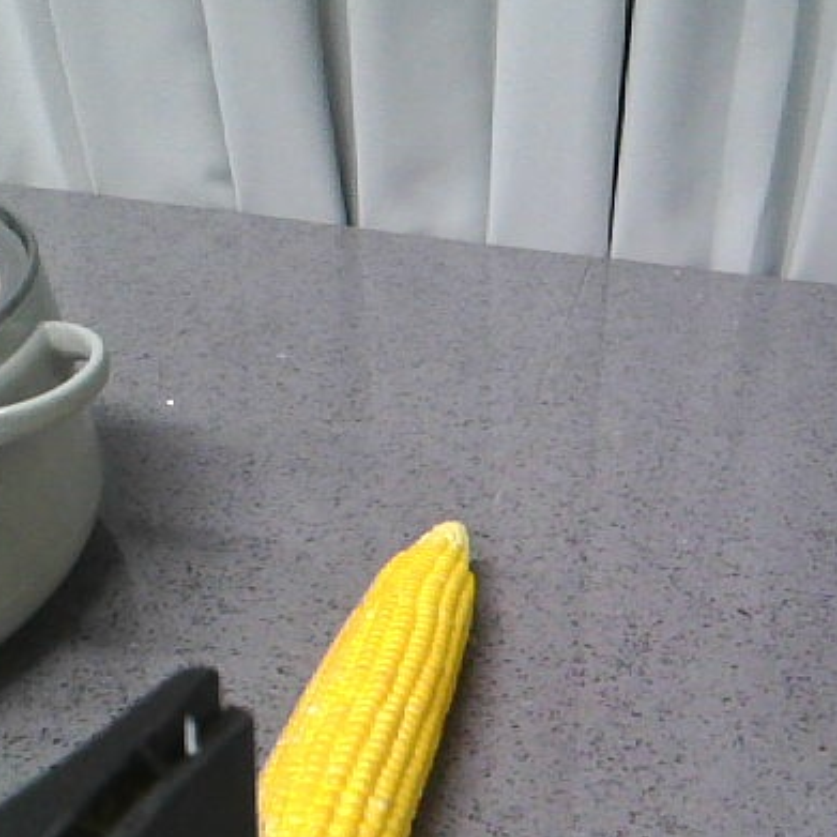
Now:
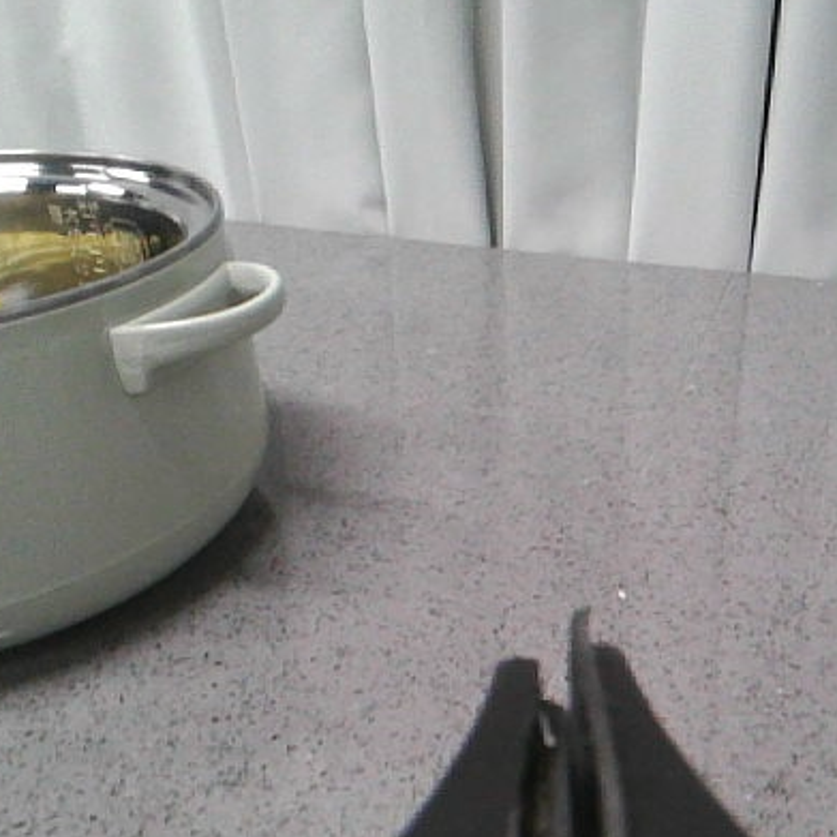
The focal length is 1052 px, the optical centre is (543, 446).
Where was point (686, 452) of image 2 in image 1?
[539, 473]
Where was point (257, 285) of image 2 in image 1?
[81, 349]
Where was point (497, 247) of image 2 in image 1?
[352, 225]
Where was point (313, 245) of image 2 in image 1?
[156, 222]
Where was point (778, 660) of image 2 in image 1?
[620, 708]
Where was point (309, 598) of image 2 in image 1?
[152, 659]
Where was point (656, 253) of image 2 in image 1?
[515, 236]
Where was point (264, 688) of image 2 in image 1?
hidden
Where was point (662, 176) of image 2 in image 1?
[520, 160]
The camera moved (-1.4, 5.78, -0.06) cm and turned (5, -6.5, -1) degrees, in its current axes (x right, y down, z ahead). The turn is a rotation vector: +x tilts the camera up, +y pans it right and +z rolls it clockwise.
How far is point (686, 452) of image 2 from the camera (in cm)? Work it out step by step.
In image 1: (539, 473)
Lens distortion: small
Without the rotation = (539, 473) rotated by (-5, 6.5, 1) degrees = (658, 567)
Disparity in y = 567 - 452 = 115 px
Pixels from centre = 567 - 446 = 121 px
Depth = (focal length × move down - pixels from centre × move ahead) / disparity = (1052 × 5.78 - 121 × (-0.06)) / 115 = (6080.56 - (-7.26)) / 115 = 6087.82 / 115 = 52.9 cm
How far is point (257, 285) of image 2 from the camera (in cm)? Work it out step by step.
In image 1: (81, 349)
Lens distortion: small
Without the rotation = (81, 349) rotated by (-5, 6.5, 1) degrees = (220, 437)
Disparity in y = 437 - 285 = 152 px
Pixels from centre = 437 - 446 = -9 px
Depth = (focal length × move down - pixels from centre × move ahead) / disparity = (1052 × 5.78 - (-9) × (-0.06)) / 152 = (6080.56 - 0.54) / 152 = 6080.02 / 152 = 40.0 cm
